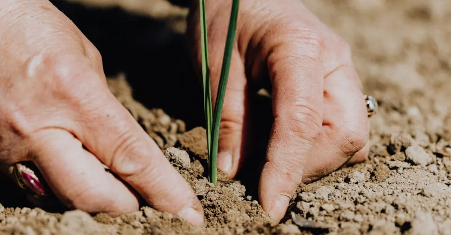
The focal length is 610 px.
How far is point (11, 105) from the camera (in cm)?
26.0
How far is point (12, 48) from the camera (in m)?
0.266
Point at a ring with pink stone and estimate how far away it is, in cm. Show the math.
Position in the image: (29, 180)
Edges: (14, 164), (44, 196)
Span in the image = √((44 − 14)² + (196 − 164)²) = 44 px
Real span ≈ 1.9 cm
Distance from the camera = focal length × real span / span in the image = 610 × 1.9 / 44 = 26.3 cm
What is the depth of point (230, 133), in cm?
32.9
